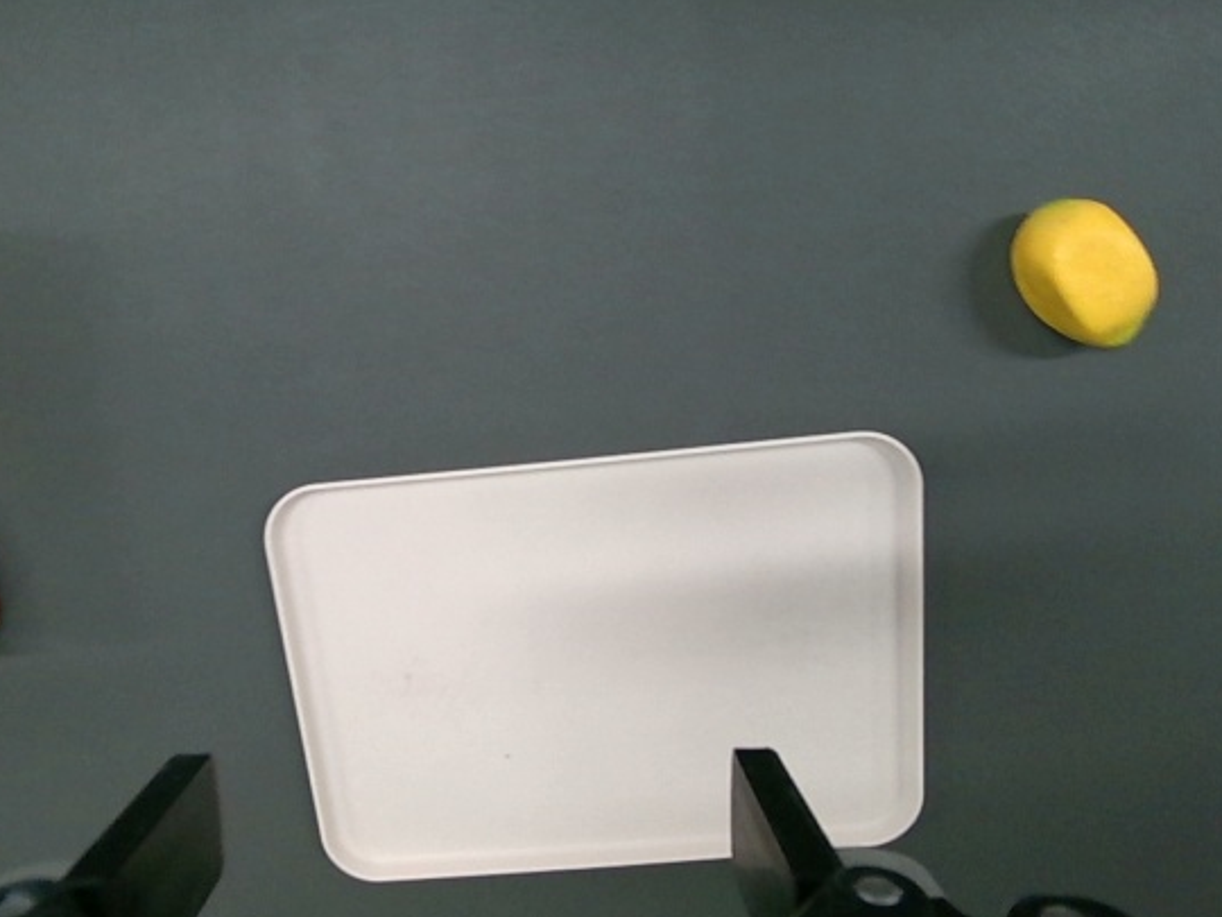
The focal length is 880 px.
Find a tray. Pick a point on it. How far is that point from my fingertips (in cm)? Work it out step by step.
Where the fingertips would meet: at (468, 755), depth ≈ 16.3 cm
Tray: at (535, 653), depth ≈ 54.2 cm
Ahead = object depth - fingertip depth = 54.2 - 16.3 = 37.9 cm
Right of the fingertips ≈ 1.3 cm
Down from the fingertips ≈ 5.8 cm
Straight-line distance = √(ahead² + right² + down²) = √(37.9² + 1.3² + 5.8²) = 38.4 cm
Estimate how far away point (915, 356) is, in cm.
49.2
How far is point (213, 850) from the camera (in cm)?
14.7
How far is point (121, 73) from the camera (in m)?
0.475
